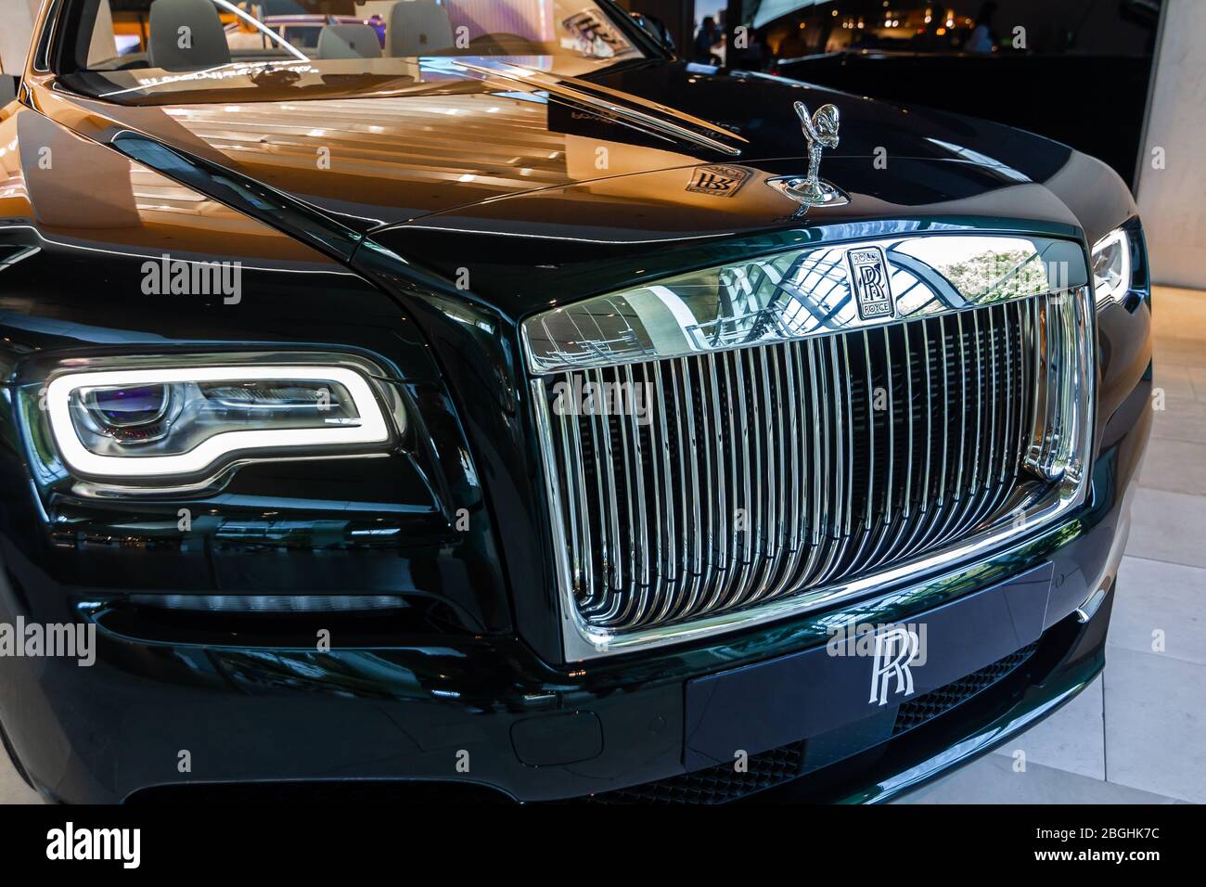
- the glossy black hood vs the led daylight running light strip at [215, 443], which is further away
A. the led daylight running light strip
B. the glossy black hood
- B.
- the spot at [921, 423] vs the chrome headlight surround at [210, 425], which is further away
A. the chrome headlight surround at [210, 425]
B. the spot at [921, 423]
- B.
- Checking: how far is the chrome radiator grille at [797, 458] from my camera right now?
A. 1.18 m
B. 0.83 m
C. 1.67 m
- C.
- Any idea how far the led daylight running light strip at [215, 443] is from the rr badge on grille at [871, 284]?
A. 0.18 m
B. 0.37 m
C. 0.76 m
- C.
- Roughly how far is the chrome radiator grille at [797, 458] from the chrome trim strip at [797, 297] in the actual scene?
A. 0.12 m
B. 0.19 m
- B.
